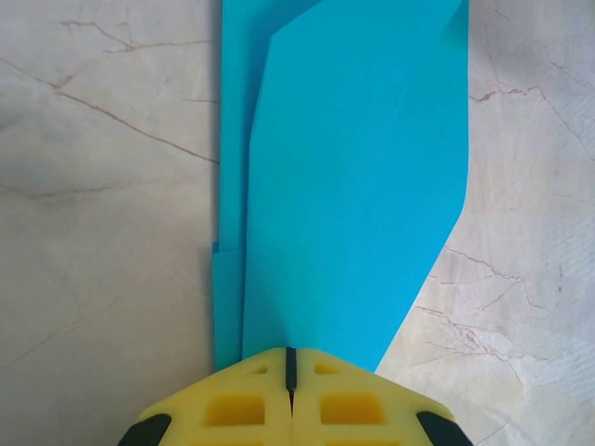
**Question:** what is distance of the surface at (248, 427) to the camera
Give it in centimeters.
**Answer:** 5.9 centimeters

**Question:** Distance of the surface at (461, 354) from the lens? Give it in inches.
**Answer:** 6.0 inches

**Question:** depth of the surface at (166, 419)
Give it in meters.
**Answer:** 0.060 meters

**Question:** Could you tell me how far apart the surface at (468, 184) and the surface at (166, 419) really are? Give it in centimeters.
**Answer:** 12.4 centimeters

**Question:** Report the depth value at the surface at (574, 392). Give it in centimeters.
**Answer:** 24.8 centimeters

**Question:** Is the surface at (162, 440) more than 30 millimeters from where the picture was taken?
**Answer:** yes

